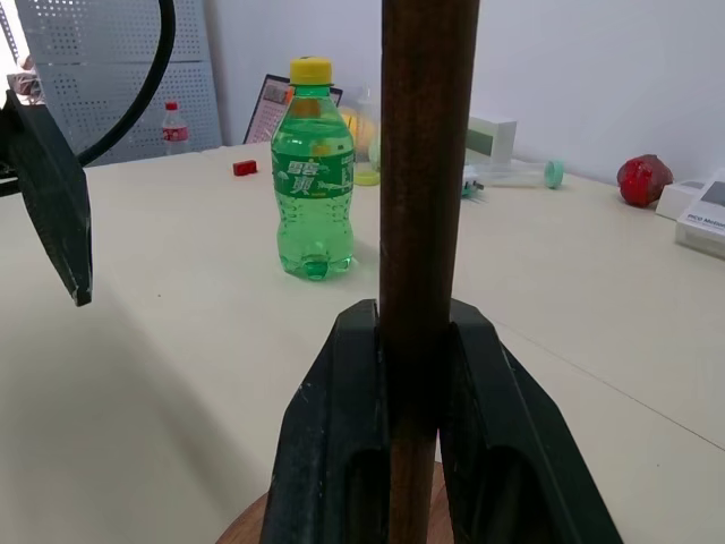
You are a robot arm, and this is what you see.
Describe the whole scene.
A black gripper holds an upright dark brown wooden rod above a pale tabletop. Behind it are drink bottles, a small red block, a dark red round object and some white boxes near a plain wall. Part of another black gripper-like piece and a black cable show at the left.
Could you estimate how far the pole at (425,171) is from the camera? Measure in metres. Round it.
0.07 meters.
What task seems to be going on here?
Gripping and handling a wooden rod
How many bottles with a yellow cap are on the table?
There is one bottle with a yellow cap.
